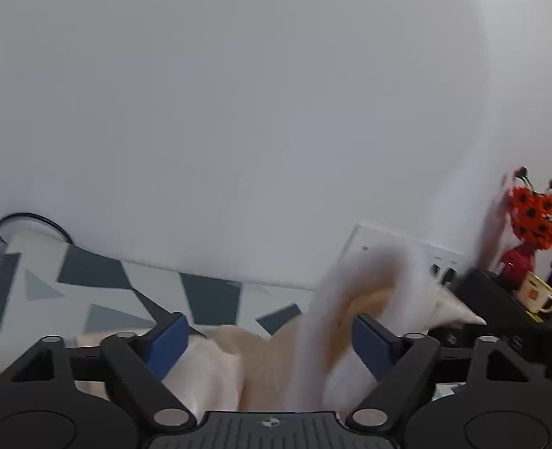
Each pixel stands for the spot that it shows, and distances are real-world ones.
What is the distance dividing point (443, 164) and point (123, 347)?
71.8cm

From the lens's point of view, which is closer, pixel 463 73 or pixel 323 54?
pixel 323 54

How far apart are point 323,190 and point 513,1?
2.304 feet

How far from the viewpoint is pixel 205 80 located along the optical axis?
1.384 ft

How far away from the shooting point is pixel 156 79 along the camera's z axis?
0.396m

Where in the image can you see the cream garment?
[222,366]

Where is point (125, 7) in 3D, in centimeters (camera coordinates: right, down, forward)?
(-18.7, -27.5, 33.6)

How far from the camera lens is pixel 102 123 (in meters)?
0.391

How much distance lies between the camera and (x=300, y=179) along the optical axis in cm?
54.4

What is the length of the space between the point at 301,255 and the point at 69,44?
50.1 centimetres

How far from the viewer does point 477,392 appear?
0.062m

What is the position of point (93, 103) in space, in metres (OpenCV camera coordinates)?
(-0.233, -0.157, 0.375)

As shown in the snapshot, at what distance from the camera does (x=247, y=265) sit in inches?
22.62

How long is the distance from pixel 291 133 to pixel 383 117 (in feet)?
0.587

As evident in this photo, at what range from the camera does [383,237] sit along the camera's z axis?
2.210ft

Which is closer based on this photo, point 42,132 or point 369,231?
point 42,132

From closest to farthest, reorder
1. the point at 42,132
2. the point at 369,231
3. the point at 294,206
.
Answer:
the point at 42,132
the point at 294,206
the point at 369,231

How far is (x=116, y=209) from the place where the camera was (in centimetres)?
44.8
